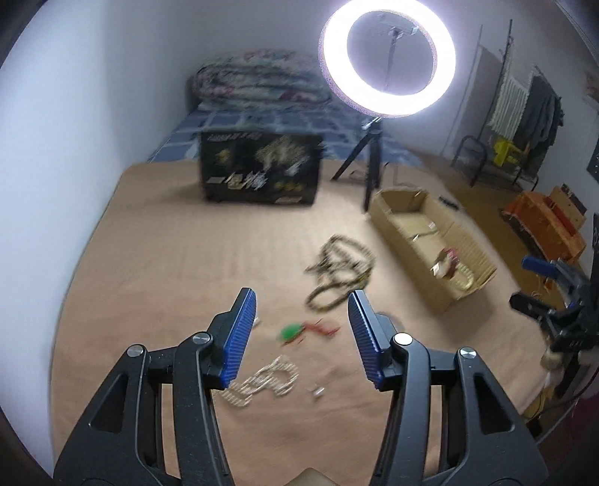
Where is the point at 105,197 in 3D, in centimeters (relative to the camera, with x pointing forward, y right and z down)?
(39.8, -46.0, -9.1)

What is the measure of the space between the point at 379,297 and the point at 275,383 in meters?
0.201

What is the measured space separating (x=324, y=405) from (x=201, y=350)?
0.230m

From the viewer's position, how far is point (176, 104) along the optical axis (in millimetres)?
779

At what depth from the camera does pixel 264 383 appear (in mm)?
234

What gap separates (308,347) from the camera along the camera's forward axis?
274 mm

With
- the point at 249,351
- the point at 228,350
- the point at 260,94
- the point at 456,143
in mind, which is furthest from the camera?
the point at 456,143

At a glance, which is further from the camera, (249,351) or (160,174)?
(160,174)

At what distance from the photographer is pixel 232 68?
0.841 metres

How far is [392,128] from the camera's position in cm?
174.4

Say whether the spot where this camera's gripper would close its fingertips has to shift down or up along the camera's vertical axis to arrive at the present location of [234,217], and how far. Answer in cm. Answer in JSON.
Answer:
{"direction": "up", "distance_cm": 7.2}

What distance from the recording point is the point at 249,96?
0.972 meters

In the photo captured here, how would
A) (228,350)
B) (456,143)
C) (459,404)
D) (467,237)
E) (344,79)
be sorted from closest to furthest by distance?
(459,404) < (228,350) < (344,79) < (467,237) < (456,143)

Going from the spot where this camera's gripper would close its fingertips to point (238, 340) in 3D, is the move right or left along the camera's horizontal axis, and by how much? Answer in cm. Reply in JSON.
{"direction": "left", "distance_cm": 2.5}

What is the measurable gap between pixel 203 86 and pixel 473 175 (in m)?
2.292

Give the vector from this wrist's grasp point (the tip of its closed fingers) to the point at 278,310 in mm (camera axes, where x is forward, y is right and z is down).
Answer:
(177, -30, 67)

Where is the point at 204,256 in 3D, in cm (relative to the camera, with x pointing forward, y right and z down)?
(35.4, -15.5, 3.2)

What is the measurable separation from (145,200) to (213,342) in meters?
0.488

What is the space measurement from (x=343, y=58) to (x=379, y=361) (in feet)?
1.444

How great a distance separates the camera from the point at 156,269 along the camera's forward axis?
1.044 ft

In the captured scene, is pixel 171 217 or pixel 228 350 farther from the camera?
pixel 171 217

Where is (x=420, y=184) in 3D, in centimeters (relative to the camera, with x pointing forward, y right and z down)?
(65.3, 38.3, -16.7)

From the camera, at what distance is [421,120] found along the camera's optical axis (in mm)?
1692

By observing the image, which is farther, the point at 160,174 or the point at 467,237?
the point at 160,174

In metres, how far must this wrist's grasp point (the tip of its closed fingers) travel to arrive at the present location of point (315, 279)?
0.224

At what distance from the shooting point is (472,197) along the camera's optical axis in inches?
56.43

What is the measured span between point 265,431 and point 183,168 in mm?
587
